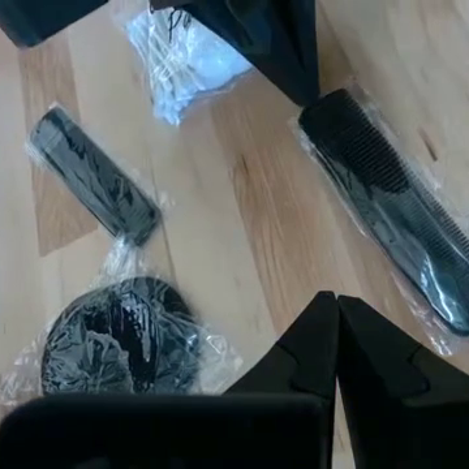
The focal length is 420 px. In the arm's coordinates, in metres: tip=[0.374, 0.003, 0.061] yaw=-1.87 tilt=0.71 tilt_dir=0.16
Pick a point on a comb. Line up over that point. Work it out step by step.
Comb: at (439, 259)
Spot straight below the gripper: (385, 324)
Offset right in the picture ≈ 0.024 m
Offset up in the picture ≈ 0.025 m
Picture right, in the arm's axes = (cos(yaw), sin(yaw)) = (cos(-1.87), sin(-1.87)) = (-0.295, -0.956)
Picture up, in the arm's axes = (-sin(yaw), cos(yaw)) = (0.956, -0.295)
Move = offset right × picture right + offset up × picture up = 0.024 × (-0.295, -0.956) + 0.025 × (0.956, -0.295) = (0.017, -0.030) m
Goal = tip + move = (0.374, 0.003) + (0.017, -0.030) = (0.391, -0.027) m
Distance to move = √(0.017² + (-0.030)²) = 0.034 m
Lined up to begin with (within 0.02 m)? 0.034 ≥ 0.02, so no
